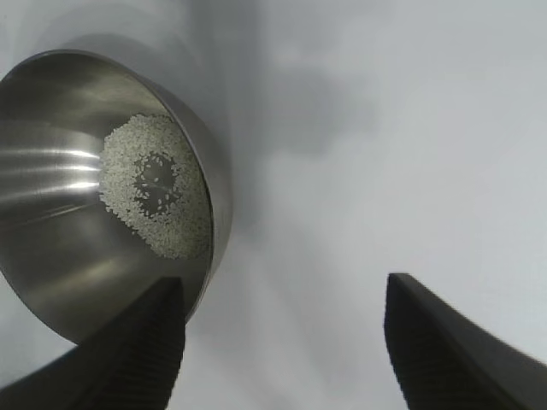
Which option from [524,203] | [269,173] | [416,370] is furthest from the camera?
[269,173]

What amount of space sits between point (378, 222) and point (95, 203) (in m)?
0.253

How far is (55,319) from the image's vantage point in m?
0.342

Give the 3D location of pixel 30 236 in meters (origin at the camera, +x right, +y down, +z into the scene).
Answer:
(-0.203, 0.034, 0.365)

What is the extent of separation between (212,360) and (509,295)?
249 millimetres

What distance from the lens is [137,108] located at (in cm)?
37.1

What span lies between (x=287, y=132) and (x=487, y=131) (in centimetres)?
14.3

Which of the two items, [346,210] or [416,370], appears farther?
[346,210]

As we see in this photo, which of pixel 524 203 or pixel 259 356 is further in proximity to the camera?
pixel 259 356

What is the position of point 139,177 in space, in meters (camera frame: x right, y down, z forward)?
(-0.122, -0.016, 0.392)

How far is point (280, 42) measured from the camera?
0.340 m

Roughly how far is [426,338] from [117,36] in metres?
0.377

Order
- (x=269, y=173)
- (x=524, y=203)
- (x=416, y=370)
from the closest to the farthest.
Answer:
1. (x=416, y=370)
2. (x=524, y=203)
3. (x=269, y=173)

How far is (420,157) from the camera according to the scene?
1.047 ft

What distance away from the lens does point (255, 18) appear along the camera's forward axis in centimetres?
34.4

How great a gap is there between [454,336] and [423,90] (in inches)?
10.19

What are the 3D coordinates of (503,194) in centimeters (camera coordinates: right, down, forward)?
(15.7, -0.1, 30.5)

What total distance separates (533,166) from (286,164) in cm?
17.3

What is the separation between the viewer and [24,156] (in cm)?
35.5

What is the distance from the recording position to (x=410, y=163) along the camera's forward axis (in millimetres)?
321

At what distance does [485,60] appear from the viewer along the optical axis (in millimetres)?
298

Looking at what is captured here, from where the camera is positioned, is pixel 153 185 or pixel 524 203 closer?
pixel 524 203

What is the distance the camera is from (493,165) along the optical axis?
12.00 inches
